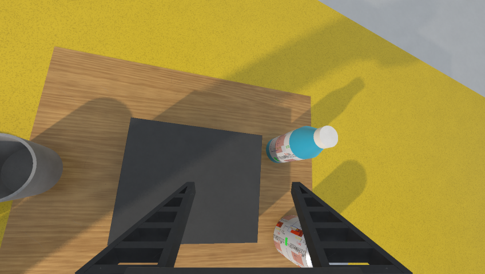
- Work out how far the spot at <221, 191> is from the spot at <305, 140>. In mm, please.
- 142 mm
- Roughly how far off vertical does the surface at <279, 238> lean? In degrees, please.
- 0 degrees
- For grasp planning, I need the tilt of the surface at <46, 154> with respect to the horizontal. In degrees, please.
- 87 degrees
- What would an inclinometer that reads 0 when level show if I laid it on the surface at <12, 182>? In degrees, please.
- 0 degrees
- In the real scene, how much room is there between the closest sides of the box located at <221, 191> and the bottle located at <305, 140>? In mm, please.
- 39 mm
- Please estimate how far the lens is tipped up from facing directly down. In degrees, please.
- 21 degrees
